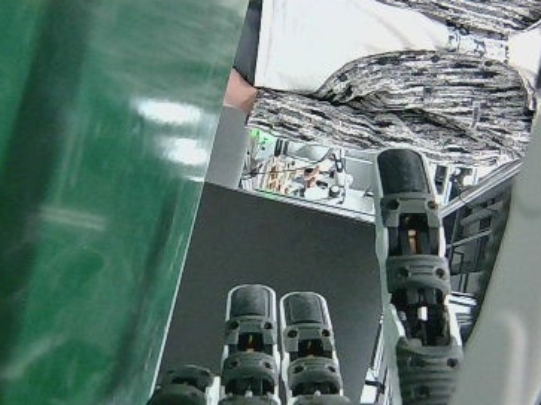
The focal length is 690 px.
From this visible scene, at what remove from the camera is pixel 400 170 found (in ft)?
0.706

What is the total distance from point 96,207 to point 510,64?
1323 millimetres

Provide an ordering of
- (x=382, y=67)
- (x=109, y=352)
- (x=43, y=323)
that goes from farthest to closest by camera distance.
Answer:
(x=382, y=67)
(x=109, y=352)
(x=43, y=323)

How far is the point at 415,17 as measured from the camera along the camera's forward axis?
1.305 m

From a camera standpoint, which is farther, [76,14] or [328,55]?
[328,55]

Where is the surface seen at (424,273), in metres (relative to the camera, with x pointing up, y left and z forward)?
(-0.020, -0.042, 0.191)

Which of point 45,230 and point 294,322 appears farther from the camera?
point 294,322

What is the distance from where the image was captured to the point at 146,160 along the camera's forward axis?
0.170 meters

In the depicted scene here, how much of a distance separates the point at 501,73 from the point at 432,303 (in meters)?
1.251

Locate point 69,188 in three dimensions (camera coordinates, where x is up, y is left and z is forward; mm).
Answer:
(3, 37, 127)

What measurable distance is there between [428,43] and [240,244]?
0.846 meters

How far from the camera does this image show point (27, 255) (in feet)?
0.376

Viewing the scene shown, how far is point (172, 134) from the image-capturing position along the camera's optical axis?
195 mm

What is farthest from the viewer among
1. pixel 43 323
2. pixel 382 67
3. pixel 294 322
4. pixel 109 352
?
pixel 382 67

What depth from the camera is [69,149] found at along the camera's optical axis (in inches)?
4.78

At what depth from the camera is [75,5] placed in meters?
0.108

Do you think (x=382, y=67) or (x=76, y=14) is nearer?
(x=76, y=14)

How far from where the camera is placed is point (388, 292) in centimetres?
19.3

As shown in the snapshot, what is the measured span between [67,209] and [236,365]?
0.102 m

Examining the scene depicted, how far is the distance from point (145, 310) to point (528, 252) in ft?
0.524

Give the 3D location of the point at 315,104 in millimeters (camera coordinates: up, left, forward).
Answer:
(185, -85, 1327)

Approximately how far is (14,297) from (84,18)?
0.153 feet

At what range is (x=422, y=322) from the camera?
7.16 inches
